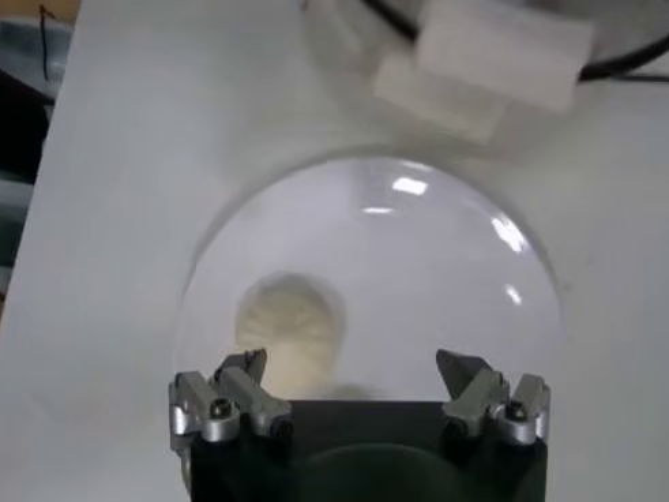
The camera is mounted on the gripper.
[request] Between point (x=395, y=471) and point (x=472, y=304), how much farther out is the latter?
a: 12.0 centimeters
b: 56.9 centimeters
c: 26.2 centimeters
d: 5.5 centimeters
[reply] c
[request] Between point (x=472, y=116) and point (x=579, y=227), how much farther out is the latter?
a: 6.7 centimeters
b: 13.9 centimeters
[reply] b
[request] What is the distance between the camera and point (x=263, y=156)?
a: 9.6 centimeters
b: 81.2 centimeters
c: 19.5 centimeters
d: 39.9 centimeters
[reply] d
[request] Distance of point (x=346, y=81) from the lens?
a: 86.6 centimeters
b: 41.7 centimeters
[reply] b
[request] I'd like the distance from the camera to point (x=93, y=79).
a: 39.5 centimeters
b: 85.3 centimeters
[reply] a
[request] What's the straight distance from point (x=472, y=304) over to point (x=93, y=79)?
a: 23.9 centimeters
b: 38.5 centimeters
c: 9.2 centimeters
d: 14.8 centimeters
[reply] b
